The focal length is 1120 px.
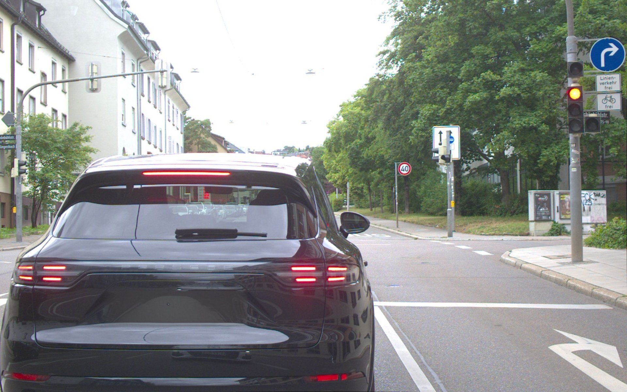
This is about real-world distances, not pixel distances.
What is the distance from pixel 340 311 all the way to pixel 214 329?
617 millimetres

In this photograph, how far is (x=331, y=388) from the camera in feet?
17.6

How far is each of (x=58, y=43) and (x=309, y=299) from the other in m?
59.6

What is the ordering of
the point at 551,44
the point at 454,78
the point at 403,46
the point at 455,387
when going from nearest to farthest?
the point at 455,387
the point at 551,44
the point at 454,78
the point at 403,46

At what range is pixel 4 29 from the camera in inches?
2027

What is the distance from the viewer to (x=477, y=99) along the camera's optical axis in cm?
4178

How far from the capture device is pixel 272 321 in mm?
5269

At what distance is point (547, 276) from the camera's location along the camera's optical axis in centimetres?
1843

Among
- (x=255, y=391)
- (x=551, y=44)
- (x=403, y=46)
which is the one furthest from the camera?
(x=403, y=46)

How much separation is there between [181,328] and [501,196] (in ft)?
165

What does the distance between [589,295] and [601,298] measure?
488 millimetres

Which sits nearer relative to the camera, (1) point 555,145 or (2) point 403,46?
(1) point 555,145

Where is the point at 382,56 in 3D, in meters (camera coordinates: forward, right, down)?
(63.53, 4.03, -7.67)

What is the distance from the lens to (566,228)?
120 ft

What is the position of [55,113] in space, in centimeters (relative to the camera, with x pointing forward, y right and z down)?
(5351, -1223, -372)

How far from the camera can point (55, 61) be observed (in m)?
61.8

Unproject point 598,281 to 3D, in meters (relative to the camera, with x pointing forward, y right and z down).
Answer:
(16.49, 4.23, 1.30)

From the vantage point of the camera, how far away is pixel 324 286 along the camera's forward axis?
17.9ft

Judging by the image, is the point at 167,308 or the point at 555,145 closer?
the point at 167,308

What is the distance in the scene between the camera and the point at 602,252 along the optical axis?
71.8 ft

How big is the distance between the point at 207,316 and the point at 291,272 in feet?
1.48

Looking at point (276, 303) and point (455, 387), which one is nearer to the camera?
point (276, 303)

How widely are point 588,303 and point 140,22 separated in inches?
2481
